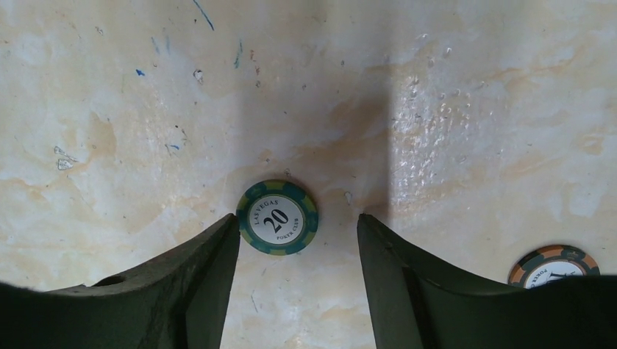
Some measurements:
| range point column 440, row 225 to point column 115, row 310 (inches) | 5.4 |
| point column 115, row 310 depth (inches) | 2.0 |
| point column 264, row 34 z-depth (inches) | 5.0 |
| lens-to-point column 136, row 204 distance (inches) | 6.2 |
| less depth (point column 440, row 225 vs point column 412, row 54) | point column 412, row 54 |
